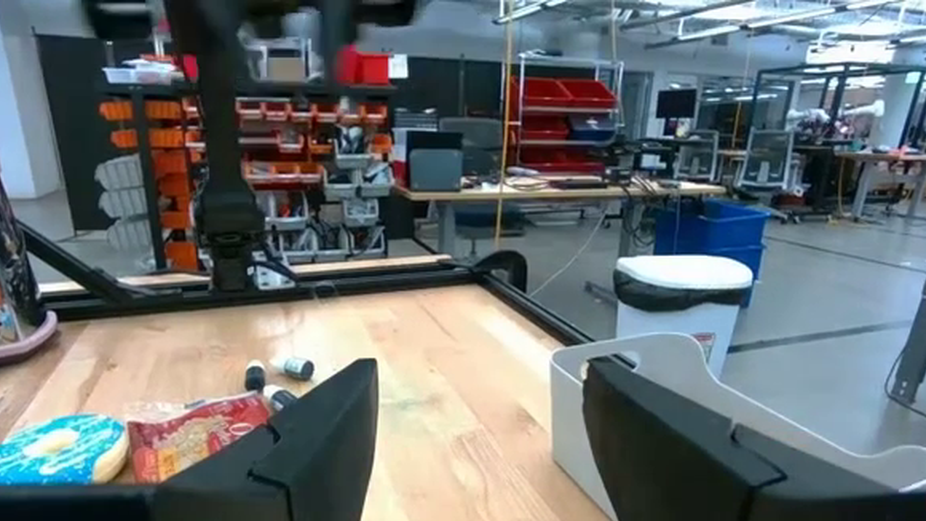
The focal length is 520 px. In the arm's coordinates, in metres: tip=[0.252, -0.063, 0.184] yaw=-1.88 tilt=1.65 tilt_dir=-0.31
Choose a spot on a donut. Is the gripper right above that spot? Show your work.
Donut: at (69, 449)
Going straight down, the gripper lands: below the picture
Gap right in the picture ≈ -0.254 m
Gap up in the picture ≈ 0.207 m
Picture right, in the arm's axes = (cos(yaw), sin(yaw)) = (cos(-1.88), sin(-1.88)) = (-0.304, -0.953)
Picture up, in the arm's axes = (-sin(yaw), cos(yaw)) = (0.953, -0.304)
Move = gap right * picture right + gap up * picture up = -0.254 * (-0.304, -0.953) + 0.207 * (0.953, -0.304) = (0.274, 0.179) m
Goal = tip + move = (0.252, -0.063) + (0.274, 0.179) = (0.526, 0.116) m
Length of the move = sqrt(0.274^2 + 0.179^2) = 0.327 m
Lined up (within 0.02 m)? 0.327 >= 0.02, so no
